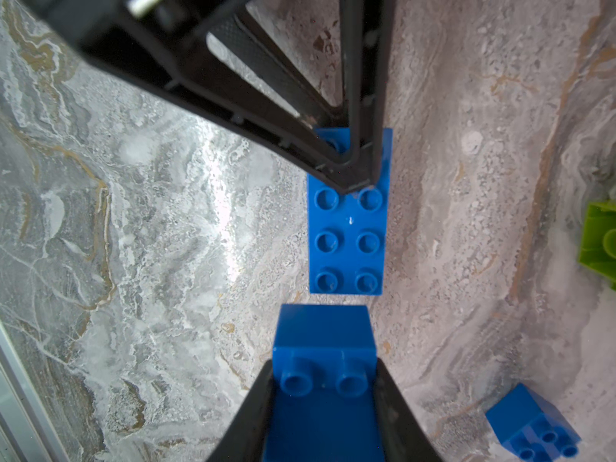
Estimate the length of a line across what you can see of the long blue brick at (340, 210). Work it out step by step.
Actual size ≈ 3.1 cm
Edges: (307, 209), (387, 212)
Size in the image = √((387 - 307)² + (212 - 209)²) = 80 px
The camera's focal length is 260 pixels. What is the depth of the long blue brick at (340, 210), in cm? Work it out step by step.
Depth = focal length × actual size / size in the image = 260 × 3.1 / 80 = 10.1 cm
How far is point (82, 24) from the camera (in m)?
0.044
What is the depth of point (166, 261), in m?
0.158
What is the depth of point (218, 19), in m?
0.054
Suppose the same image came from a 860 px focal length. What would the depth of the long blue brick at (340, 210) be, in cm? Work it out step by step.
Depth = focal length × actual size / size in the image = 860 × 3.1 / 80 = 33.3 cm
